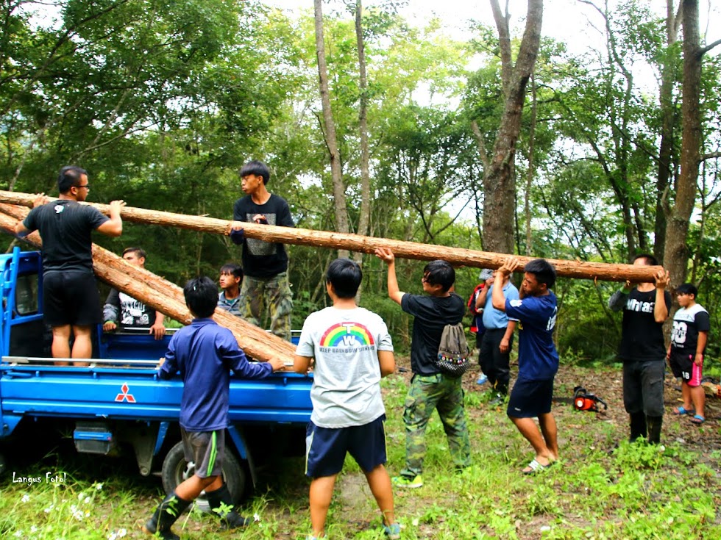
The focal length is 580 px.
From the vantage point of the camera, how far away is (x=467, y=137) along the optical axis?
14.6 m

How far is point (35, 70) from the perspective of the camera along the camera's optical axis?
10362mm

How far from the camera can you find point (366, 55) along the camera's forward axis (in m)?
13.8

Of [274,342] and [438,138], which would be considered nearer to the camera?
[274,342]

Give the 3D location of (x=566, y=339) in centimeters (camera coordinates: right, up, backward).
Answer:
(456, -155, -1284)

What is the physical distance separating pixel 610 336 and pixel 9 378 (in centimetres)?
1180

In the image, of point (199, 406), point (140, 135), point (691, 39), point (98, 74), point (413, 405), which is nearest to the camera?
point (199, 406)

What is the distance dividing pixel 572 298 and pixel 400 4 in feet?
24.7

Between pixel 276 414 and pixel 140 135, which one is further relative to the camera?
pixel 140 135

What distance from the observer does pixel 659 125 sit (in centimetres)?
1135

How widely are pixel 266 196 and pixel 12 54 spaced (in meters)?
7.25

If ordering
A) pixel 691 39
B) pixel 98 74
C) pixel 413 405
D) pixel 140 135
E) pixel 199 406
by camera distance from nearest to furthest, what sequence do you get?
pixel 199 406
pixel 413 405
pixel 691 39
pixel 98 74
pixel 140 135

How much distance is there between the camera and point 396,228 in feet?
52.4

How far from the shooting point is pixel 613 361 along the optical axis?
1123 cm

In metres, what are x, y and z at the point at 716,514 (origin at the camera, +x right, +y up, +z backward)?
(2.44, -1.68, -3.95)

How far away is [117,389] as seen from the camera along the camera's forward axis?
4103 mm

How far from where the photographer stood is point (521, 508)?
4025 mm

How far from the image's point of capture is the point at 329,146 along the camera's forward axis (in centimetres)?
984

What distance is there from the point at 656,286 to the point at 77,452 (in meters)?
5.22

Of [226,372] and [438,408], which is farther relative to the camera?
[438,408]

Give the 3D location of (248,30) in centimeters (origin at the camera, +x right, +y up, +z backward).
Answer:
(-264, 565, -1376)

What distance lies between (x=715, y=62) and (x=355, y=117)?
28.1ft

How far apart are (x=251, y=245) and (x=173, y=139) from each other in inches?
360
